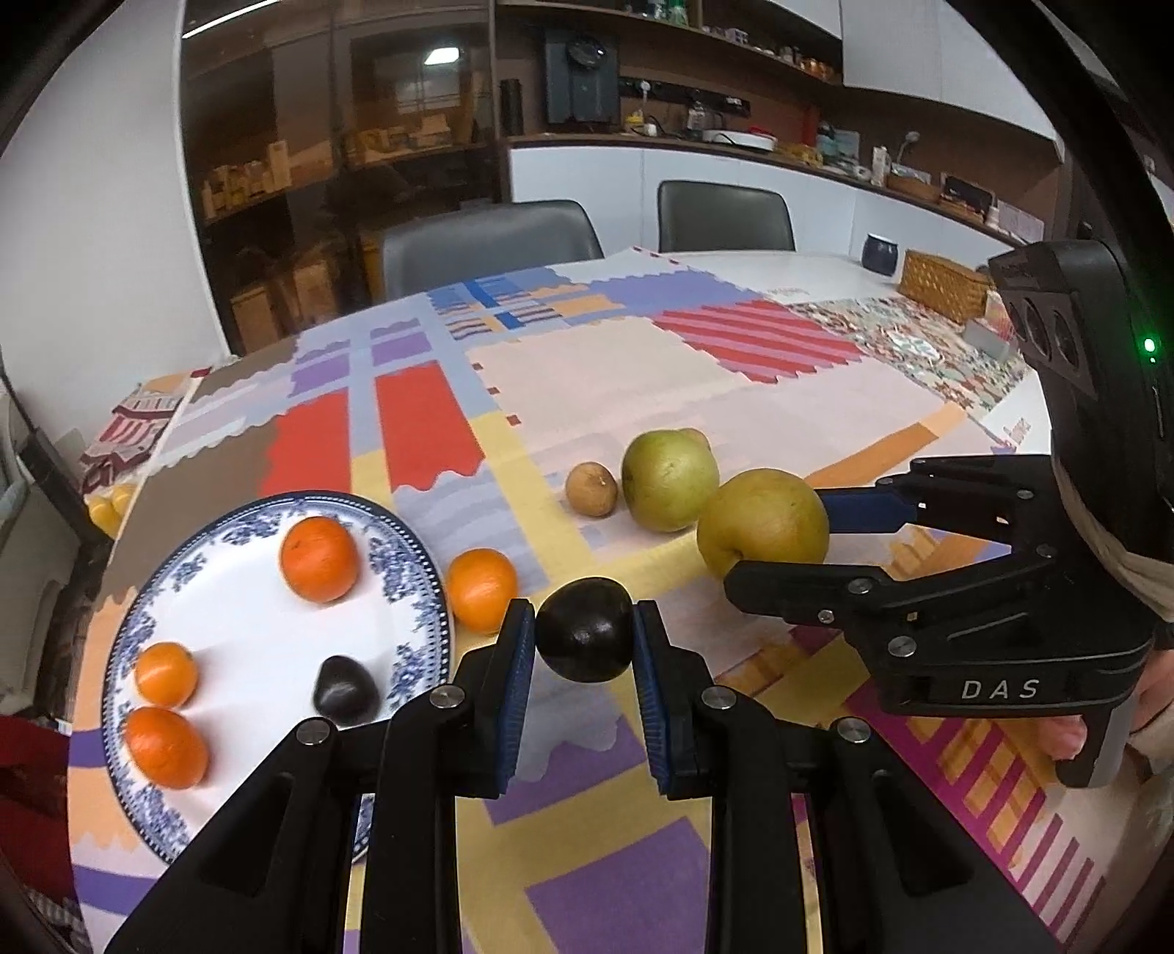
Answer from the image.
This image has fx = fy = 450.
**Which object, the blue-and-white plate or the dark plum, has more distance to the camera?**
The blue-and-white plate.

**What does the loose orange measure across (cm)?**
2.9cm.

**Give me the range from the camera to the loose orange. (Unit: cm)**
16.9cm.

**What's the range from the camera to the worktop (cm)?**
33.9cm.

